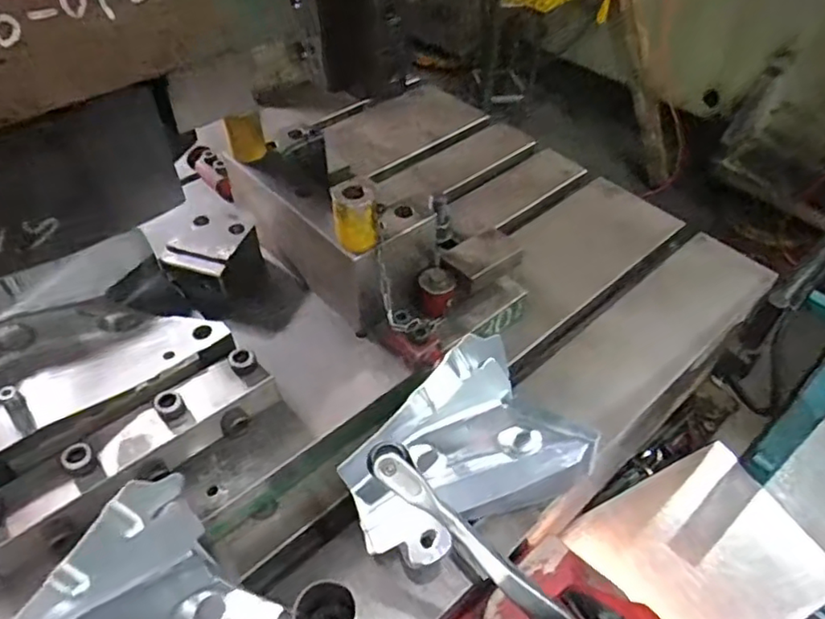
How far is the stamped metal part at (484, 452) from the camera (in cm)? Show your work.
Edges: (369, 555), (524, 403)
Physical size ≈ 19.6 cm
Size in pixels = √((524 − 369)² + (555 − 403)²) = 217 px
Focal length ≈ 620 px
Distance = focal length × physical size / size in pixels = 620 × 19.6 / 217 = 56.0 cm
